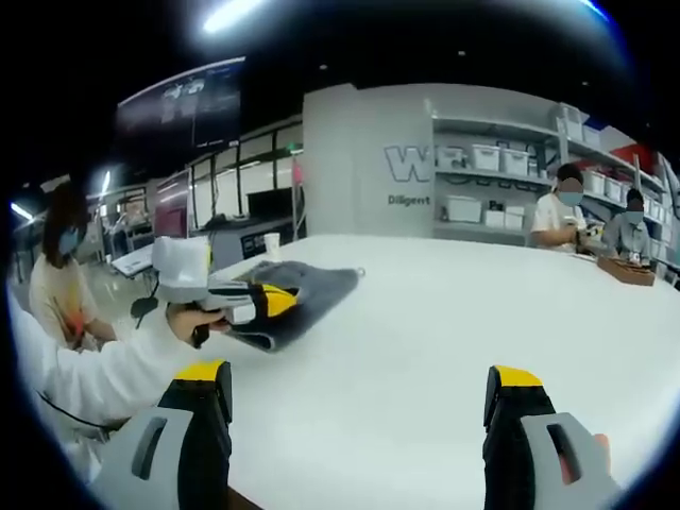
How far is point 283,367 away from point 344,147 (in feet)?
9.623

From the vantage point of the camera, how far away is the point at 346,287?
539mm

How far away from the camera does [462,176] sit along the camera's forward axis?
2.388m

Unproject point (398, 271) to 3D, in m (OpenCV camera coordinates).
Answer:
(0.139, 0.020, 0.673)

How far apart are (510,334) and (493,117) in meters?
3.022

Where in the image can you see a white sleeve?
[85, 372]

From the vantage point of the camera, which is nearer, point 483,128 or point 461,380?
point 461,380

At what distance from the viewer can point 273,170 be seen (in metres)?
3.756

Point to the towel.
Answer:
[308, 287]

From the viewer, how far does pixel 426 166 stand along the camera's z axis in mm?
2526

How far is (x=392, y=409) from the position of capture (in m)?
0.215

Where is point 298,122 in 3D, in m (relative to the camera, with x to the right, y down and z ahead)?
(-0.977, -2.517, 3.302)

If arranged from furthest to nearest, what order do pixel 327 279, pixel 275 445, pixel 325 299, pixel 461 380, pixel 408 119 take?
pixel 408 119, pixel 327 279, pixel 325 299, pixel 461 380, pixel 275 445

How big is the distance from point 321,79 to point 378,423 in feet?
11.215

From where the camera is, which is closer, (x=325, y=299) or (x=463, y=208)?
(x=325, y=299)

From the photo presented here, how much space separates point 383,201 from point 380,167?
1.499 feet

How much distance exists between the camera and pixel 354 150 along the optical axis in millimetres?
2669

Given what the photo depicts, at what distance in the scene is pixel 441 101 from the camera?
85.37 inches

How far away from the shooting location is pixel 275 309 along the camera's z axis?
284 mm
